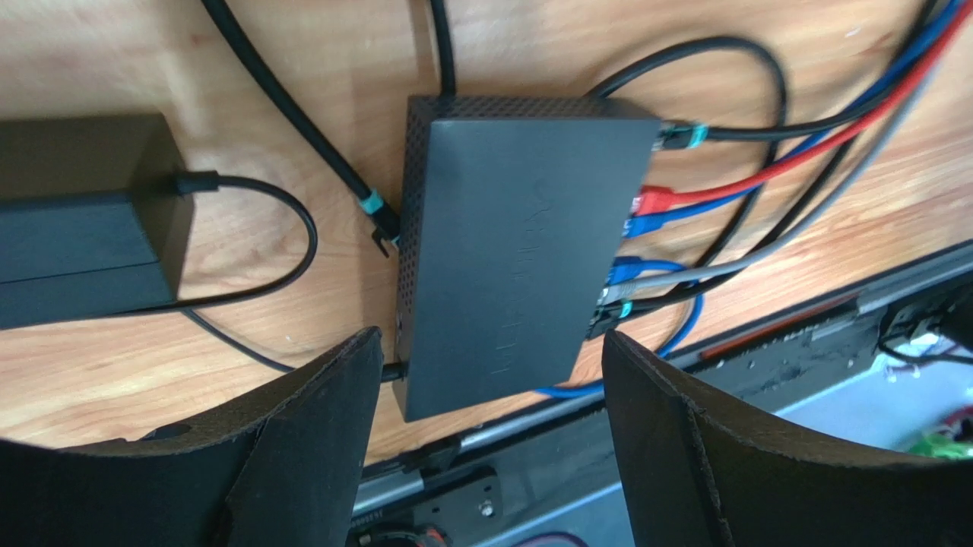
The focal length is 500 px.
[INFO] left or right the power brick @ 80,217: left
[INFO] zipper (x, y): Can't see any zipper
